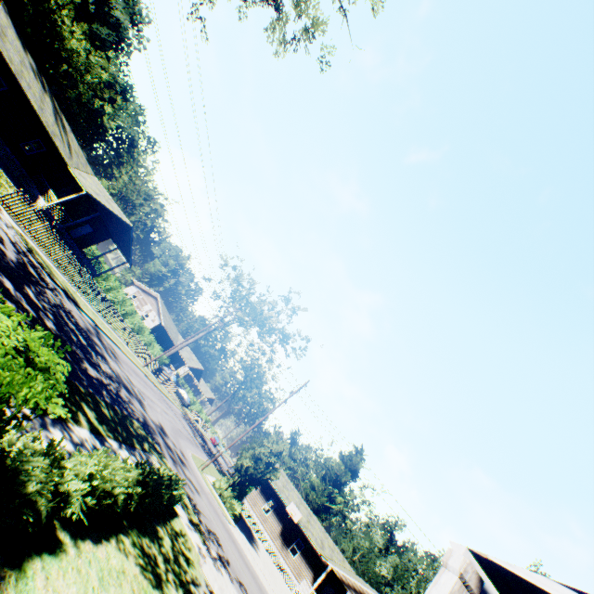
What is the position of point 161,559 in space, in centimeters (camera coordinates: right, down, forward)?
(-360, 699, 792)

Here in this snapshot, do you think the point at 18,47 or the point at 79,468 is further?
the point at 18,47

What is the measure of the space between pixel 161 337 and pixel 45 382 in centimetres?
5653

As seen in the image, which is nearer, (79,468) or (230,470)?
(79,468)

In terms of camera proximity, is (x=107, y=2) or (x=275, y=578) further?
(x=107, y=2)

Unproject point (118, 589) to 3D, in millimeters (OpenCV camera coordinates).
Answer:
(-3294, 5400, 5477)

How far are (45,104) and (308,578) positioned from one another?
53.7 metres

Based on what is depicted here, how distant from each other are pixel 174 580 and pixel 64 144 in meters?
36.2

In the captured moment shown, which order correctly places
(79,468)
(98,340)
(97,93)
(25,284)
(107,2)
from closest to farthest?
(79,468)
(25,284)
(98,340)
(97,93)
(107,2)

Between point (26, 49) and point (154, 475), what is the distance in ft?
122

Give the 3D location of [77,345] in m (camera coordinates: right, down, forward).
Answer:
(-9.52, 2.11, 12.88)

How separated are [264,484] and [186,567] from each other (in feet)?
71.6

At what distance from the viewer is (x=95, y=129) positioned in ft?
222

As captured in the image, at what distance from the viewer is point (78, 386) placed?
9602mm

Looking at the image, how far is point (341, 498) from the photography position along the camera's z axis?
46562 millimetres

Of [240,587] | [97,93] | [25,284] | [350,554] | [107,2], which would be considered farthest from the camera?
[350,554]

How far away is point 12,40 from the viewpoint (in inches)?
922

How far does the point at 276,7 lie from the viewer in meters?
16.6

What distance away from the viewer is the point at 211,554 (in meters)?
12.2

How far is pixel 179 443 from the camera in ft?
74.7

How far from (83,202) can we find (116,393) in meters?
28.5

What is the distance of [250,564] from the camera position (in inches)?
757

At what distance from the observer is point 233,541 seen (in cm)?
1877
